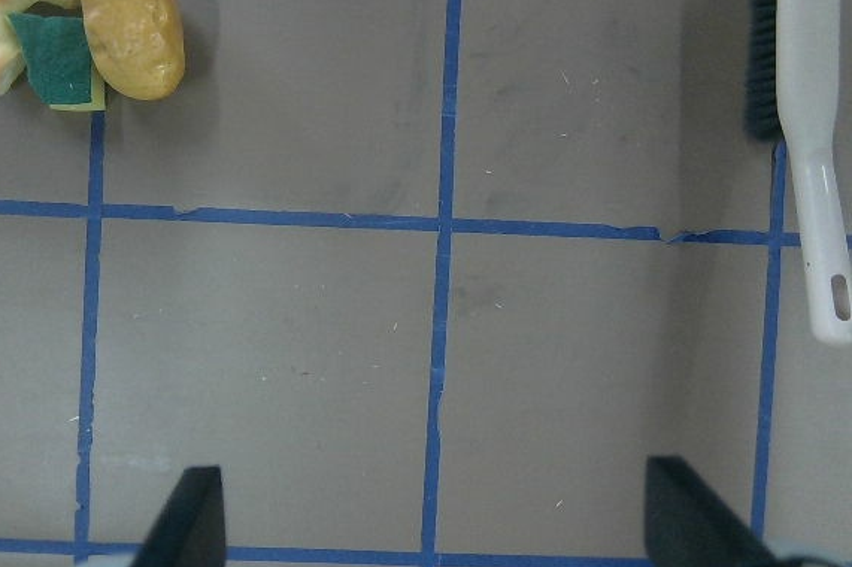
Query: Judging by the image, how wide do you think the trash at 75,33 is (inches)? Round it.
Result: Best guess: 2 in.
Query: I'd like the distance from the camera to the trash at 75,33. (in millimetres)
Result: 451 mm from the camera.
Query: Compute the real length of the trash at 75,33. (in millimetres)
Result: I make the trash at 75,33 about 64 mm.
